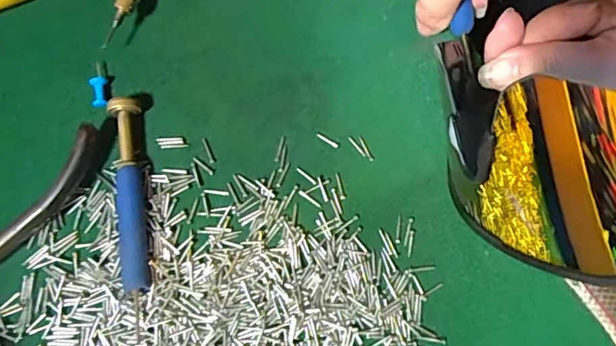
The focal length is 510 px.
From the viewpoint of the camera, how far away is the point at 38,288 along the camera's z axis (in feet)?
0.746

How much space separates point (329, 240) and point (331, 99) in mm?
66

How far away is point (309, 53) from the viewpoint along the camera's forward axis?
246mm

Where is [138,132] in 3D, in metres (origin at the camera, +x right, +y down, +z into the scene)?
(-0.079, -0.019, 0.239)

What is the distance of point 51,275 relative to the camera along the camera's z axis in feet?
0.749

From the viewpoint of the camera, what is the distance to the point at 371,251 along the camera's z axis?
0.227 m

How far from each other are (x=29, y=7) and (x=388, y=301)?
223 mm

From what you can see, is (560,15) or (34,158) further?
(34,158)

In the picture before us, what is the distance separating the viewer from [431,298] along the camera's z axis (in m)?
0.224

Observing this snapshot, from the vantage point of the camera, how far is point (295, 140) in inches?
9.38

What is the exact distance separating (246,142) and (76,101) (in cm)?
8.5

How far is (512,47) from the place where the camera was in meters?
0.229

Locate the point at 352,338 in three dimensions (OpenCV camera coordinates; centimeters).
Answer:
(1.9, 7.2, 22.0)

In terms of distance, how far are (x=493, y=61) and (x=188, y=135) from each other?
0.472 ft

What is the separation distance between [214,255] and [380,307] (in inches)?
3.03

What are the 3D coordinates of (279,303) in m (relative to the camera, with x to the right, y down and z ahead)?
(-0.013, 0.057, 0.223)

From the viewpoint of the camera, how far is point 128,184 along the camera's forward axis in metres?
0.227

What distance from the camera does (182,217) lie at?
0.232 m

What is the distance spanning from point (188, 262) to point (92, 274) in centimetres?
4.3
